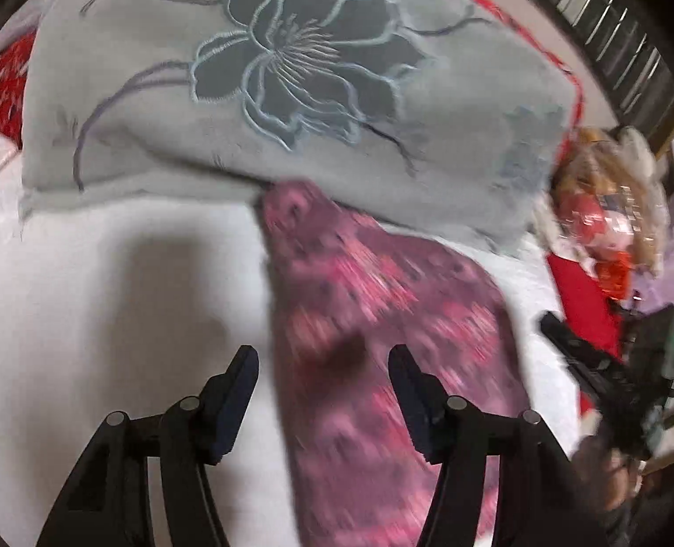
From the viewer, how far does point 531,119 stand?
0.19 metres

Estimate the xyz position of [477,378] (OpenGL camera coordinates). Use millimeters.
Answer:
(102, -75, -166)

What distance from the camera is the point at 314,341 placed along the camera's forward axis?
144 mm

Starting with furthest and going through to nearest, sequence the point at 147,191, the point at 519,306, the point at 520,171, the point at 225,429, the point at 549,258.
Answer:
the point at 549,258, the point at 519,306, the point at 520,171, the point at 147,191, the point at 225,429

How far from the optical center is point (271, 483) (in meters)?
0.12

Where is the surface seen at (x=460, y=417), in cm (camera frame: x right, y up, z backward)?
(3.6, -4.1, -6.5)

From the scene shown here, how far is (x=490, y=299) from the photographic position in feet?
0.70

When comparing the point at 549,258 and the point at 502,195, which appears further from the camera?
the point at 549,258

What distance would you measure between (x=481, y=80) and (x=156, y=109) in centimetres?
25.0

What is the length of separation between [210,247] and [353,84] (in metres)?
0.16

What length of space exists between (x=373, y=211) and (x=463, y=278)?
0.10 m

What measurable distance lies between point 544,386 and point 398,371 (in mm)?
306

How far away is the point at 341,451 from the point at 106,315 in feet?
0.57

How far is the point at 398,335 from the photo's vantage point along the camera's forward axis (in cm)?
15.3

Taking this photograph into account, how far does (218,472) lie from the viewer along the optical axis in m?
0.12

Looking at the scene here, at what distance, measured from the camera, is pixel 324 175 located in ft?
0.66

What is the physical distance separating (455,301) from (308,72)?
19.6cm

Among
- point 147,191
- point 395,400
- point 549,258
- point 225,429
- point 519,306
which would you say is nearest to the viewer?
point 225,429

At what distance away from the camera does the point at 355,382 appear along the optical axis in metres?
0.13

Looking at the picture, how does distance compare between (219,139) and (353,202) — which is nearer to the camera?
(219,139)

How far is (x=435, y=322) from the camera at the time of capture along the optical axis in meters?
0.17

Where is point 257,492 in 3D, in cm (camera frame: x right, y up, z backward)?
(-4.6, -13.0, -11.7)
